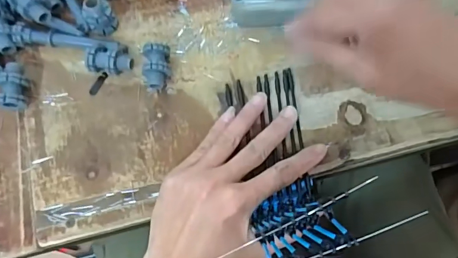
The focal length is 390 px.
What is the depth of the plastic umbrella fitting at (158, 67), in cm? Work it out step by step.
Edge pixels: (156, 42), (157, 91)
Actual size ≈ 4.2 cm
Size in pixels = √((157 - 156)² + (91 - 42)²) = 49 px
Depth = focal length × actual size / size in pixels = 390 × 4.2 / 49 = 33.4 cm
